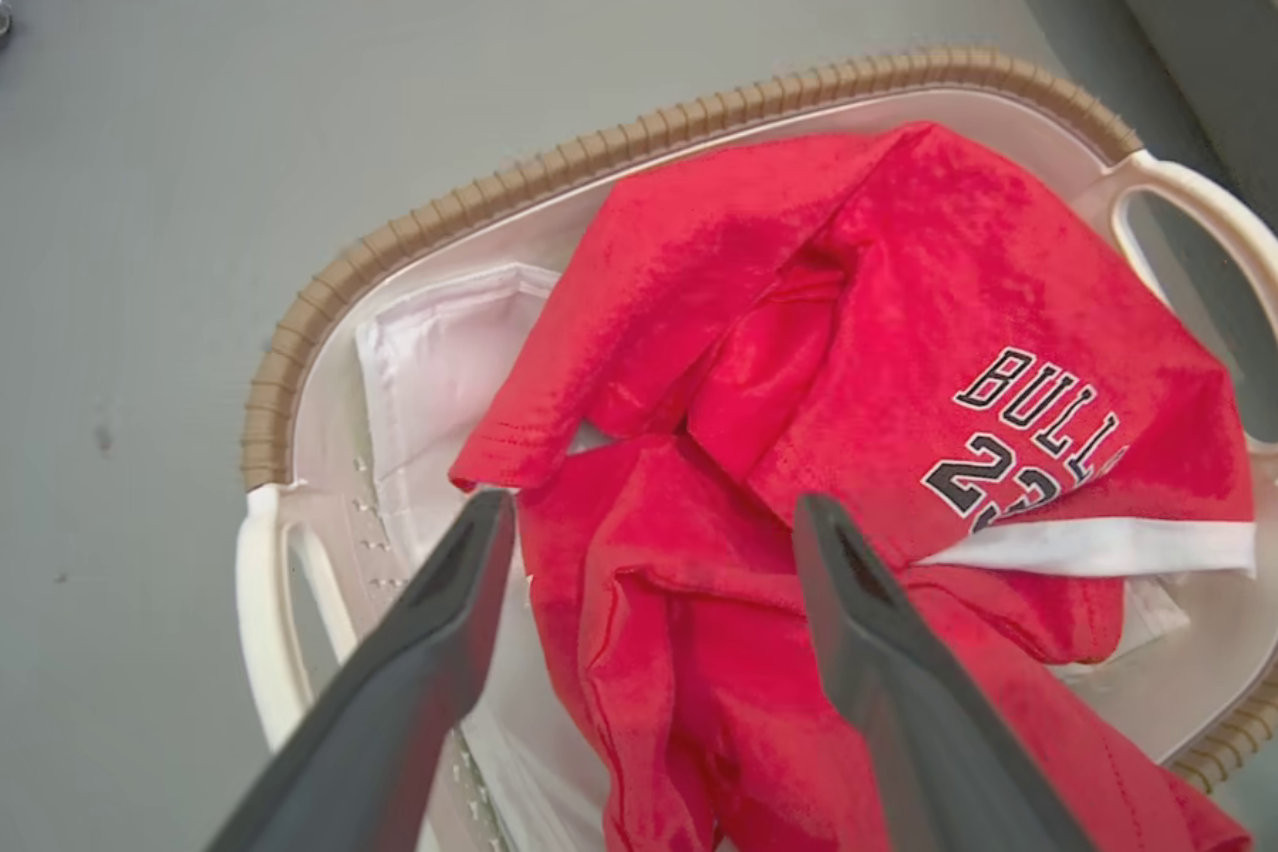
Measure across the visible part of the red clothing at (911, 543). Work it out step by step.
True span ≈ 23.0 cm
Edges: (528, 573), (1252, 518)
Span in the image = √((1252 − 528)² + (573 − 518)²) = 726 px
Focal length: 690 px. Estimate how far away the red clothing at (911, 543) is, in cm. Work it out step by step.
Distance from the camera = focal length × true span ÷ span in the image = 690 × 23.0 ÷ 726 = 21.9 cm
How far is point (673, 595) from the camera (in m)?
0.195
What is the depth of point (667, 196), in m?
0.198
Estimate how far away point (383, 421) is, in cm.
21.0
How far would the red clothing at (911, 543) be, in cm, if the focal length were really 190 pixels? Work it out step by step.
Distance from the camera = focal length × true span ÷ span in the image = 190 × 23.0 ÷ 726 = 6.0 cm
